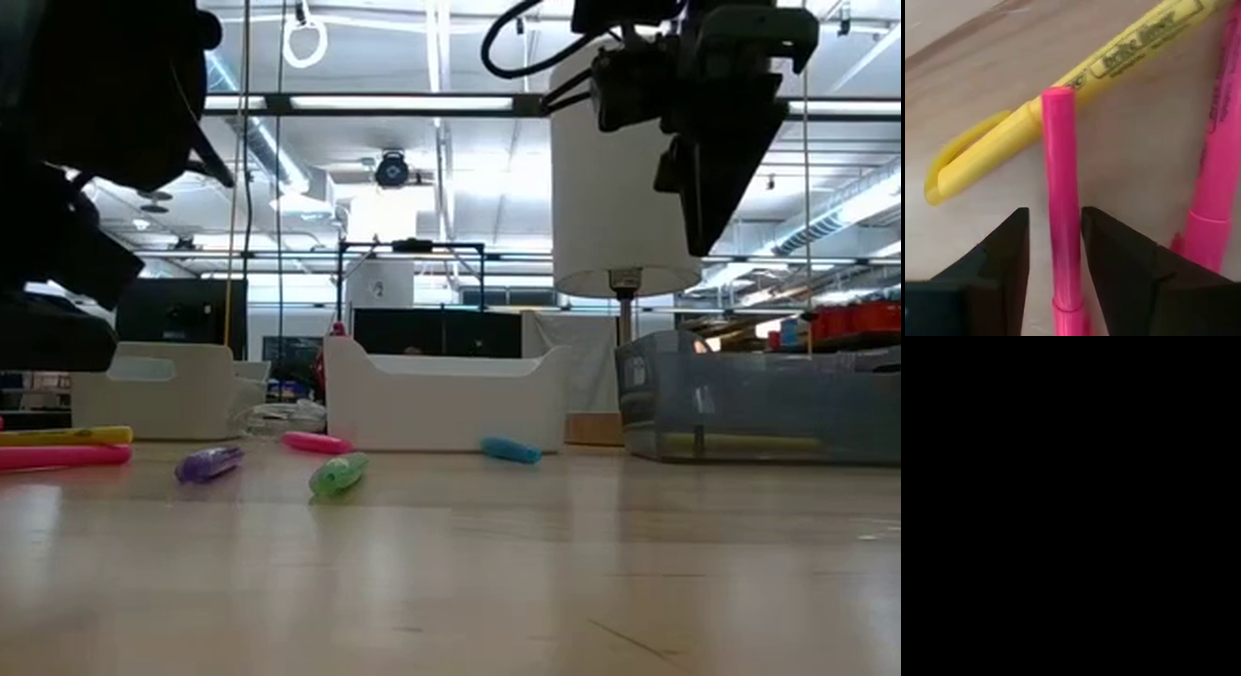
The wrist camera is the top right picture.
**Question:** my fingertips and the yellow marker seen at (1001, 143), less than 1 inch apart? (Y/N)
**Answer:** N

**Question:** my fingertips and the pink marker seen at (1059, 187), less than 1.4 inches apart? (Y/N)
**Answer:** Y

